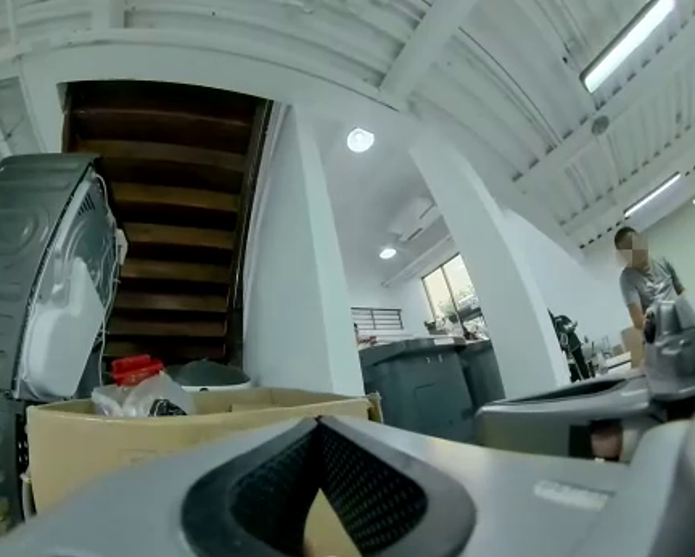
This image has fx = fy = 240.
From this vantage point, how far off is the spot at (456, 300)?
About 19.6 feet.
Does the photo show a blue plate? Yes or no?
No.
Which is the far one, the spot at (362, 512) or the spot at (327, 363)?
The spot at (327, 363).
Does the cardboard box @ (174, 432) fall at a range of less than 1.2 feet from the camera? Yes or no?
Yes.
